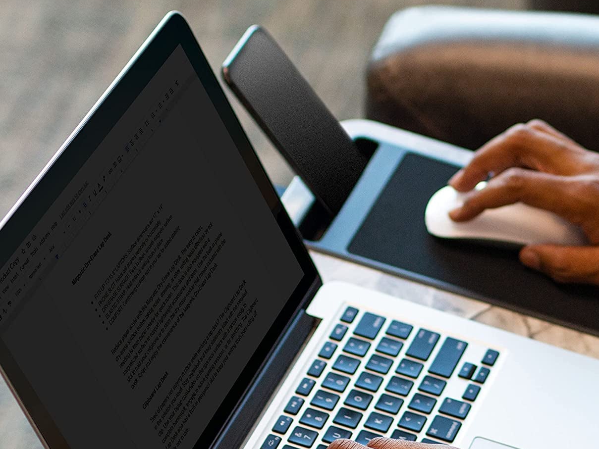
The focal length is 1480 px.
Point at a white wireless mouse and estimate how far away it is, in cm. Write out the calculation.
Location: (499, 223)
Endpoints: (426, 213), (584, 235)
Apparent size = √((584 - 426)² + (235 - 213)²) = 160 px
Actual size ≈ 10.7 cm
Depth = focal length · actual size / apparent size = 1480 · 10.7 / 160 = 99.0 cm
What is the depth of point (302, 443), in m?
0.876
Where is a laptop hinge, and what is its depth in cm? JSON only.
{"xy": [239, 425], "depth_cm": 87.9}
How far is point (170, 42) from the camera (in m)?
0.826
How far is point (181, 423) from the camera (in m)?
0.838
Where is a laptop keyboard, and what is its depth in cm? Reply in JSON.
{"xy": [296, 444], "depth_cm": 87.6}
